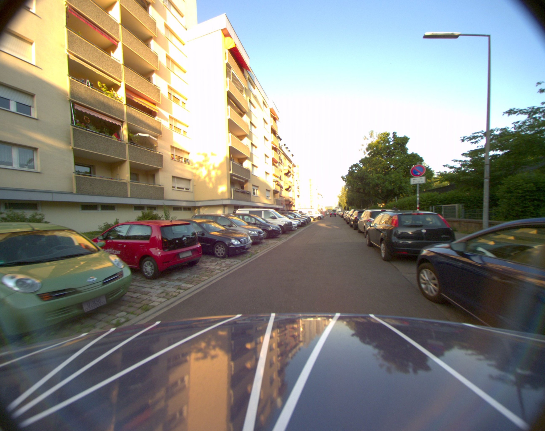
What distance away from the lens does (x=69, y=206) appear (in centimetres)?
1102

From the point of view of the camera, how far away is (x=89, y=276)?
323 centimetres

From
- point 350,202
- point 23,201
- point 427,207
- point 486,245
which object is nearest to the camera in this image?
point 486,245

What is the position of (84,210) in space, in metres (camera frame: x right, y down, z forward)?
(-11.56, -0.44, 11.69)

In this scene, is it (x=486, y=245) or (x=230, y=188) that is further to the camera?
(x=230, y=188)

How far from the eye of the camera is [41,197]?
31.3 ft

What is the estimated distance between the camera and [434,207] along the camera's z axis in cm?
1419

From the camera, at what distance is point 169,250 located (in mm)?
5032

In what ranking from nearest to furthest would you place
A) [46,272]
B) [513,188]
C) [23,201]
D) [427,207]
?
[46,272] < [513,188] < [23,201] < [427,207]

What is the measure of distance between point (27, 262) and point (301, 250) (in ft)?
25.2

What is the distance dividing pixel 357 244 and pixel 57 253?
983 centimetres

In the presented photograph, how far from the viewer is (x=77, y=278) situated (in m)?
3.08

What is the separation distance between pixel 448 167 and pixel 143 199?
82.1ft

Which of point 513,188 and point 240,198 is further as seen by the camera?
point 240,198

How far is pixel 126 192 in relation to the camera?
44.2 ft

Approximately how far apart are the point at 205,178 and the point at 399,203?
20826 mm

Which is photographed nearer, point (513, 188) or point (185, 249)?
point (185, 249)

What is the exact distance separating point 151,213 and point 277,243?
919cm

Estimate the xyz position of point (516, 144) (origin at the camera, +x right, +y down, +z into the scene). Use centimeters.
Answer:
(1040, -314, 821)

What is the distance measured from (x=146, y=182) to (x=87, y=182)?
17.4ft

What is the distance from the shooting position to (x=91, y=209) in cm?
1201

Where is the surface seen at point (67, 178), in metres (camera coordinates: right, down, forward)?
(-11.73, -2.20, 10.91)

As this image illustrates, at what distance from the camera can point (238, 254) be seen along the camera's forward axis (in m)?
7.39
